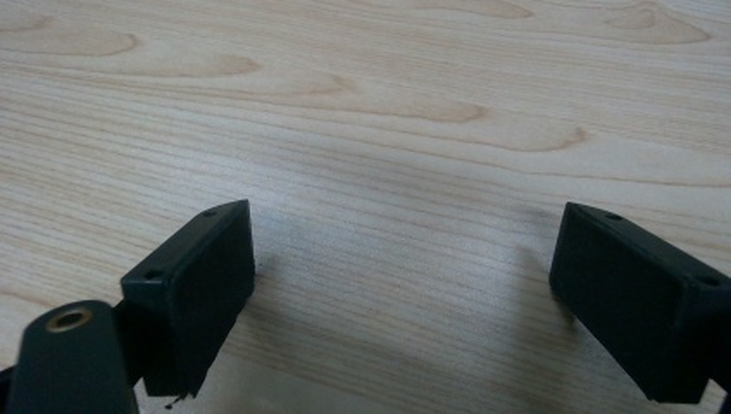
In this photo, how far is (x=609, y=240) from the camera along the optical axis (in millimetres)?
72

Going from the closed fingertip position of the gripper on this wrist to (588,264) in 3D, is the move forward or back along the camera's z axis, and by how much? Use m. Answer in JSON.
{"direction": "back", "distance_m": 0.035}

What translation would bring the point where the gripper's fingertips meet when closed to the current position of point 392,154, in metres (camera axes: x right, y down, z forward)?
(0.000, -0.023, 0.007)

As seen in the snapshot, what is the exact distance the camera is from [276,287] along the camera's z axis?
10.0cm

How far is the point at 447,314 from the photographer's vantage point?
9.6cm

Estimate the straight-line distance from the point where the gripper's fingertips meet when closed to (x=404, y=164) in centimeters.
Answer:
2.1

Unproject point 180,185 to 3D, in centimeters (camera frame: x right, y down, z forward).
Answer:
(-5.7, -0.7, 11.5)

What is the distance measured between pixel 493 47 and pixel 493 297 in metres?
0.097

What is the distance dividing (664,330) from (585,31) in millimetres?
129

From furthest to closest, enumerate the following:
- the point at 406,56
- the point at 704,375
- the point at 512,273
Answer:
the point at 406,56 → the point at 512,273 → the point at 704,375

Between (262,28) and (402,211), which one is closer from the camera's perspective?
(402,211)

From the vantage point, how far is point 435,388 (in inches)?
3.46

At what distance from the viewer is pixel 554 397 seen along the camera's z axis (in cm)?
8.7

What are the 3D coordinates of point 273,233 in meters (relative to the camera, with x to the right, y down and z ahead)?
(-0.026, 0.008, 0.107)

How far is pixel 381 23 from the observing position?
0.149 metres

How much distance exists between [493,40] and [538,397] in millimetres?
123

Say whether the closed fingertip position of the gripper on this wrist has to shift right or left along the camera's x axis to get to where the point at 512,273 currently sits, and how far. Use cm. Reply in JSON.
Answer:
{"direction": "right", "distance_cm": 3.1}

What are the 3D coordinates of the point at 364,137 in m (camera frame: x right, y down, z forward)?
(0.000, -0.023, 0.123)

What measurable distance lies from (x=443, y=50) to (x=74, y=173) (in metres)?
0.133

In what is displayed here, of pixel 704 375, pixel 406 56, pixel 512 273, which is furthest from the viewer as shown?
pixel 406 56

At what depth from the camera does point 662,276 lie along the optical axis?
0.061 metres

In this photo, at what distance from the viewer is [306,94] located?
0.132m

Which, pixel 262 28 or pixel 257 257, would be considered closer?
pixel 257 257

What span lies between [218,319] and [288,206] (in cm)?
4.5

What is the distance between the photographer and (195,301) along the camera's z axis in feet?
0.214
